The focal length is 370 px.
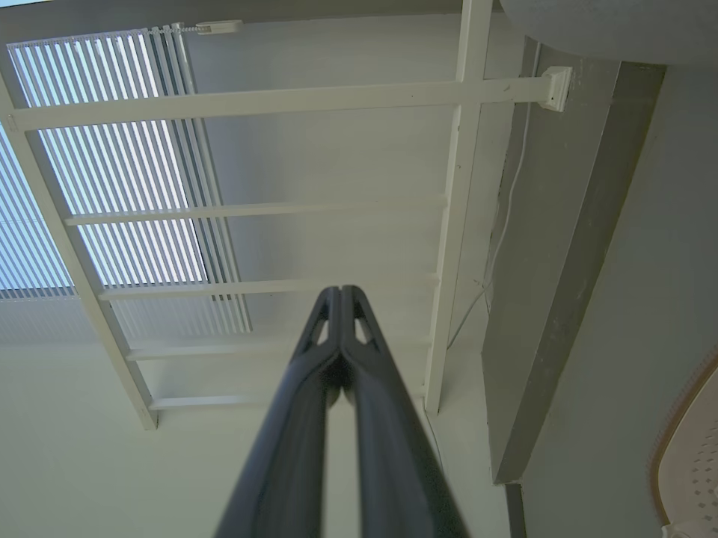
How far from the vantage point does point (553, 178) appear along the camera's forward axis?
2.394 feet

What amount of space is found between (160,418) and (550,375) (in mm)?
1090

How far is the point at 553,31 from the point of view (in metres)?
0.34

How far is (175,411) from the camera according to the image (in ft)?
3.57

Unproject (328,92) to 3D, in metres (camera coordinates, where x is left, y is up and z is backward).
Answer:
(0.055, 0.320, -0.654)

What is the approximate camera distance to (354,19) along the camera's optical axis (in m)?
0.82

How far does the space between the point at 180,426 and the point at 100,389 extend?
30.9cm

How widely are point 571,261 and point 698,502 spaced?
1.310 feet

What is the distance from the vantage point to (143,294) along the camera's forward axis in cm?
85.2

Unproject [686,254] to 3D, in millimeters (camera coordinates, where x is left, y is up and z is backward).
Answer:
(-465, 21, -541)

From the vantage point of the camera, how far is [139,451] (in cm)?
103.4

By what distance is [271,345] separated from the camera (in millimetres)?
963

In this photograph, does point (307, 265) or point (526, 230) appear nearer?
point (526, 230)

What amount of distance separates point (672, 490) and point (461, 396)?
0.71m

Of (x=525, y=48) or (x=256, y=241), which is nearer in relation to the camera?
(x=525, y=48)

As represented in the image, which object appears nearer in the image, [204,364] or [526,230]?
[526,230]

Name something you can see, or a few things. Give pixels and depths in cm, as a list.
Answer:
- white railing (270,101): 65.1 cm

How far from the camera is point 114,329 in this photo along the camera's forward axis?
90.3 cm
